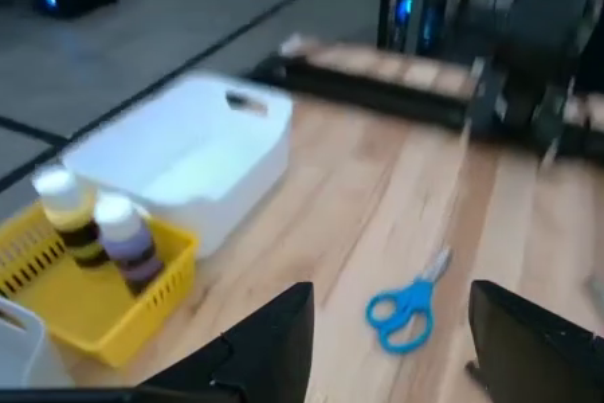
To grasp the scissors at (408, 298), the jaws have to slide right.
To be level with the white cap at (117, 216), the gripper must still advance 19 cm.
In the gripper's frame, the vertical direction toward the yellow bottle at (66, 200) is down.
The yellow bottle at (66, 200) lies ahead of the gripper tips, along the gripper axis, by 21 cm.
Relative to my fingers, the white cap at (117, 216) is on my left.
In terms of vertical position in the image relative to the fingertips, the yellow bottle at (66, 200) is further up.
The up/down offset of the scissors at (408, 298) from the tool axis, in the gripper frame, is 13 cm down.
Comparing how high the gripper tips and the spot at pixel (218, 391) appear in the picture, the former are higher.
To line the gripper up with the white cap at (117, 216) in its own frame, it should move 18 cm left and 4 cm down.
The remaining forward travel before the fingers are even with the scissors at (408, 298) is 24 cm.
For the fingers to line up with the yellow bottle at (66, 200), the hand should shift 23 cm left.
